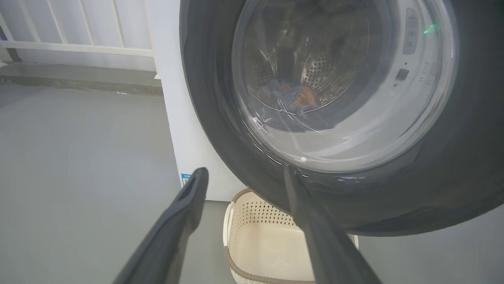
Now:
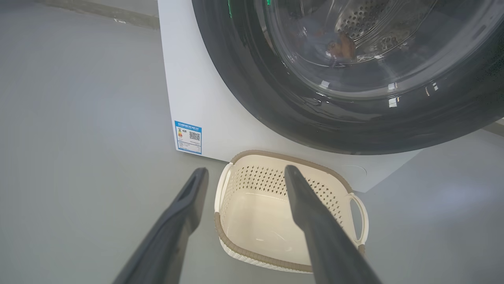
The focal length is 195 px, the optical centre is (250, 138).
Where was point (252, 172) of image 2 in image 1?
[252, 207]
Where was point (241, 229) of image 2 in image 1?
[250, 262]
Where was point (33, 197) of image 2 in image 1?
[63, 260]
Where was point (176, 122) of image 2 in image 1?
[183, 174]
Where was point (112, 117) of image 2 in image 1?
[125, 178]
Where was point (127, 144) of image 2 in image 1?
[140, 199]
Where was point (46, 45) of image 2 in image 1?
[59, 123]
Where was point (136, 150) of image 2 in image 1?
[149, 204]
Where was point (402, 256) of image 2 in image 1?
[401, 262]
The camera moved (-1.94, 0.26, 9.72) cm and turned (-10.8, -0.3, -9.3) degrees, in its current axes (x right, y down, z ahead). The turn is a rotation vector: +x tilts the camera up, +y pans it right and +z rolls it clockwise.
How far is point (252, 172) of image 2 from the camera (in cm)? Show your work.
Match in image 1: (252, 207)
Lens distortion: small
With the camera's turn undone = (252, 207) rotated by (10.8, 0.3, 9.3) degrees = (245, 167)
Parallax in x = 245 - 252 = -7 px, too small to triangulate
Estimated depth ≈ 48.1 cm
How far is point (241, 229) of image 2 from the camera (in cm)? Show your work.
Match in image 1: (250, 262)
Lens distortion: small
With the camera's turn undone = (250, 262) rotated by (10.8, 0.3, 9.3) degrees = (236, 214)
Parallax in y = 214 - 229 = -15 px
Pixels from centre = 214 - 138 = 76 px
Depth = (focal length · move down - pixels from centre · move ahead) / parallax = (195 · 0.26 - 76 · 9.72) / (-15) = (50.7 - 738.72) / (-15) = -688.02 / (-15) = 45.9 cm
